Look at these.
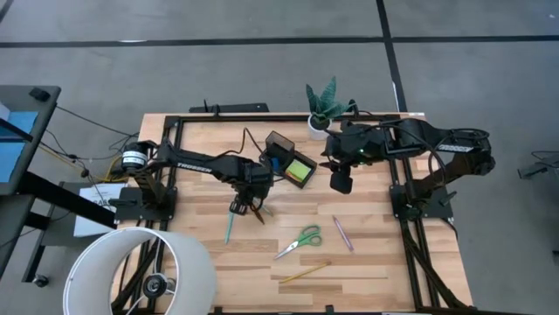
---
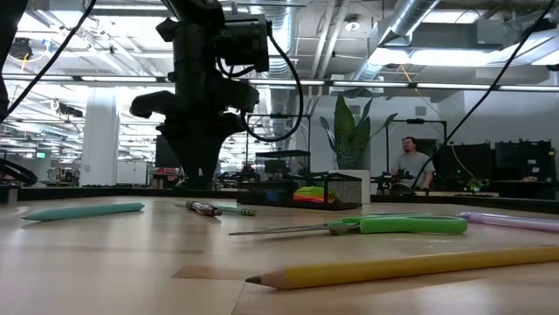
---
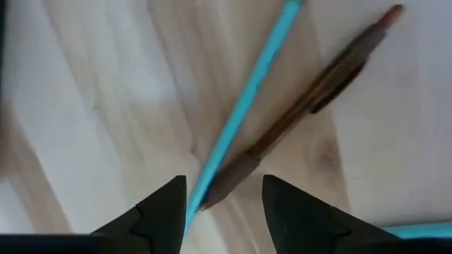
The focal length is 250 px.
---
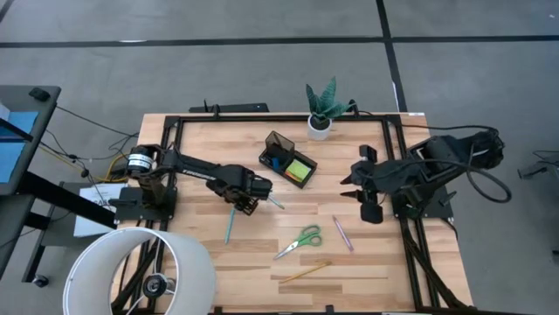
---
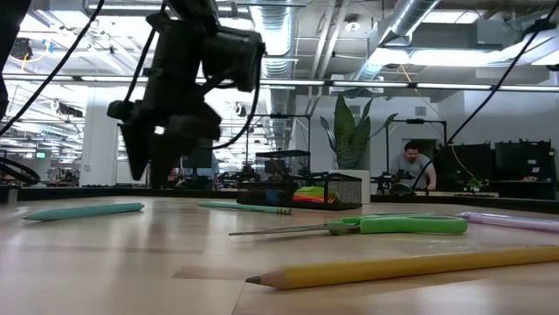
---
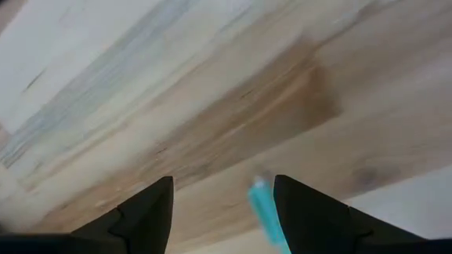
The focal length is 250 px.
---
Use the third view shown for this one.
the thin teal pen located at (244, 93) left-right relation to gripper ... right
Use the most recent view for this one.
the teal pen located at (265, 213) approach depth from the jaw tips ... 2.5cm
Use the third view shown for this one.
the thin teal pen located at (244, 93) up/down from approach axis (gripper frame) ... up by 3.4cm
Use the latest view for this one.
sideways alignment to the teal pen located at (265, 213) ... right by 2.6cm
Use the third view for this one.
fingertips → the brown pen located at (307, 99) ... 6.8cm
